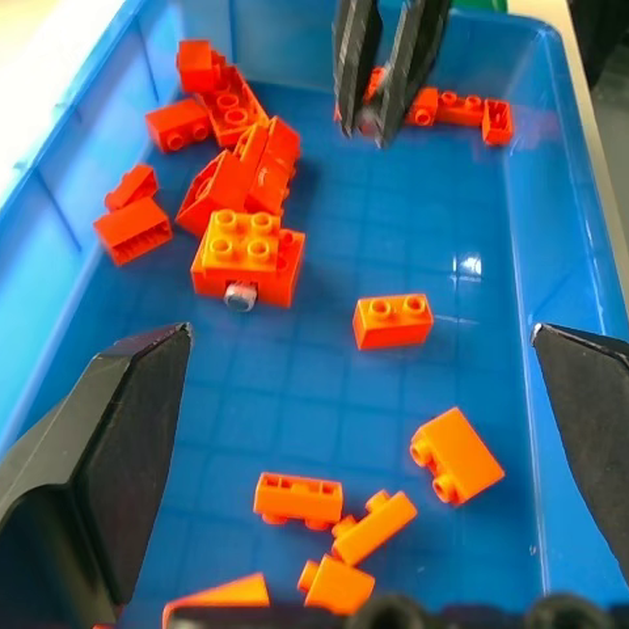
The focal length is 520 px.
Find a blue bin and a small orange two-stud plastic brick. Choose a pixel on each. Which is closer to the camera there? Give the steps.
Blue bin: at (447, 216), depth ≈ 27.2 cm
Small orange two-stud plastic brick: at (447, 446), depth ≈ 18.8 cm
Compare the depths: 18.8 < 27.2
Answer: small orange two-stud plastic brick
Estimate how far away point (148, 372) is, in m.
0.077
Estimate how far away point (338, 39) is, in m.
0.198
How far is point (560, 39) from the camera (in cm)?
27.7
